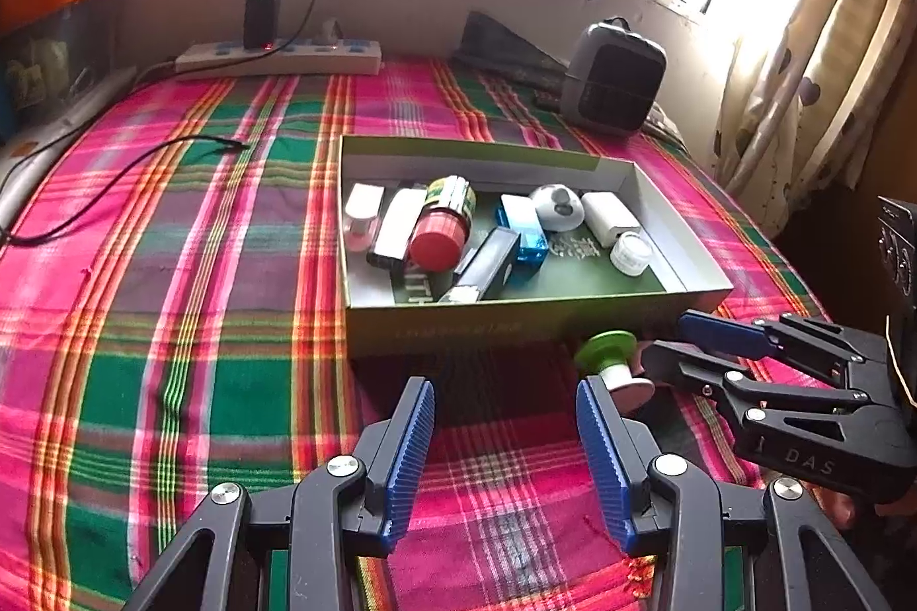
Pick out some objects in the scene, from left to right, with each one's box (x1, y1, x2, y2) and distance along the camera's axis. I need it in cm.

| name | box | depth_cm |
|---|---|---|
| white power strip | [175, 39, 381, 79] | 38.8 |
| green cardboard box | [337, 136, 732, 357] | 24.8 |
| bottle with red cap | [408, 175, 476, 272] | 20.4 |
| blue small box | [496, 194, 548, 270] | 25.9 |
| gray portable speaker | [561, 19, 666, 136] | 41.4 |
| white small box | [581, 192, 641, 249] | 28.1 |
| white round container | [610, 231, 653, 277] | 26.6 |

